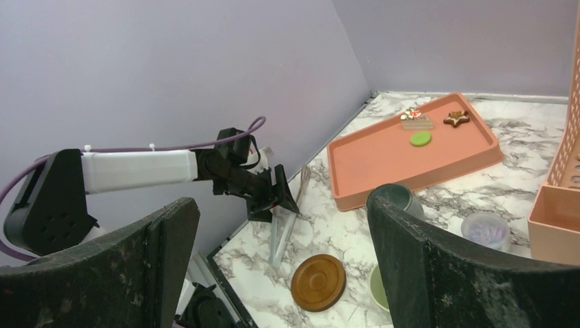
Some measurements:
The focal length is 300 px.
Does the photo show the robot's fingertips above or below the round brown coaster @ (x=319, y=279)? above
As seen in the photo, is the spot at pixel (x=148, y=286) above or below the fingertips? below
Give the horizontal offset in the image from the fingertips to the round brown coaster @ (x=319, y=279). 5.7 cm to the right
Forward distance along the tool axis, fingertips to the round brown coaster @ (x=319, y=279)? 11.1 cm
